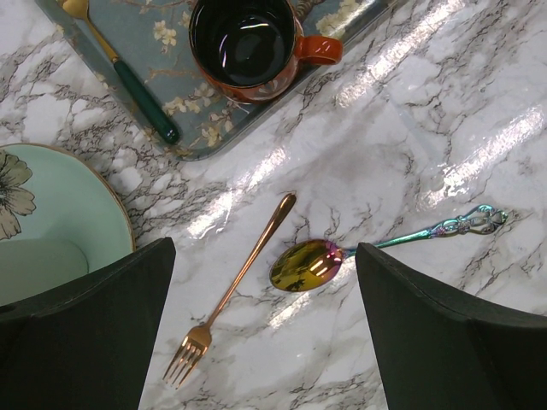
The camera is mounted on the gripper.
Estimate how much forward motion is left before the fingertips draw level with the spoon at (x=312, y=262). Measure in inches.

2.4 inches

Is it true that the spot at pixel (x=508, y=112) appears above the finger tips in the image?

yes

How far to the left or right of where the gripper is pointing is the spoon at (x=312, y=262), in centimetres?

3.7 centimetres to the right

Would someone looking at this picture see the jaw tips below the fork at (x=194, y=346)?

no

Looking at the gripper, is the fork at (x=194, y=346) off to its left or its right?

left

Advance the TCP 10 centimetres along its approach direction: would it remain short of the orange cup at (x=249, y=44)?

yes

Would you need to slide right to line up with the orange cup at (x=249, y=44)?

no

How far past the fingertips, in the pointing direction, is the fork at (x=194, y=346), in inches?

0.9 inches

